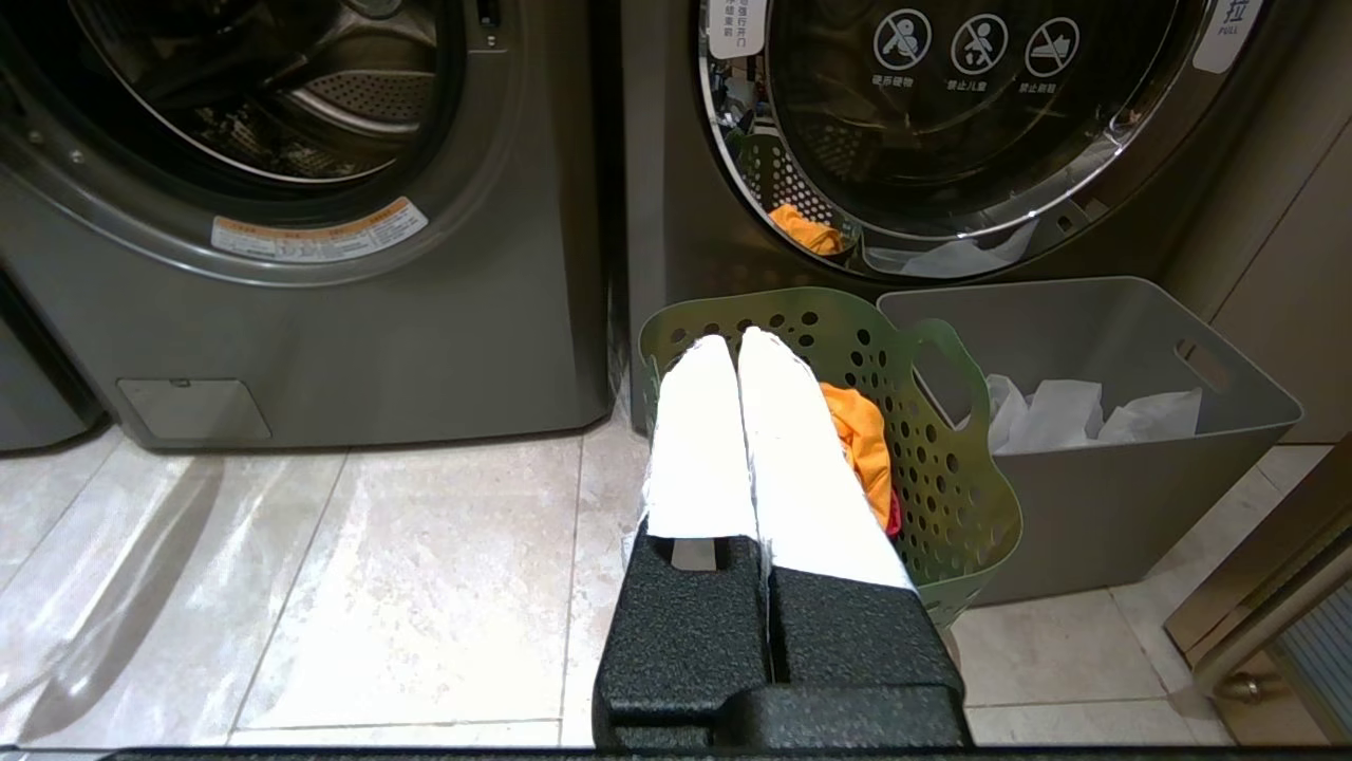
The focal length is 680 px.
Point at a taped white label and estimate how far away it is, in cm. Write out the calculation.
Pixel: (344, 241)
Endpoints: (214, 246), (427, 223)
Size in pixels = sqrt((427 - 214)^2 + (246 - 223)^2) = 214 px
True size: about 24.8 cm
Distance = focal length * true size / size in pixels = 680 * 24.8 / 214 = 78.8 cm
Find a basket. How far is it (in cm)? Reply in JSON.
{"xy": [964, 519], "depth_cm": 62.4}
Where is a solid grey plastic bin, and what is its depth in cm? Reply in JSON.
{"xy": [1114, 498], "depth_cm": 69.6}
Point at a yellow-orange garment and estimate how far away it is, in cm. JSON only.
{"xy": [857, 415], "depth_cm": 71.8}
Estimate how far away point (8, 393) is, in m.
0.89
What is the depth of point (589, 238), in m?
0.83
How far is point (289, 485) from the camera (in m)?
0.94
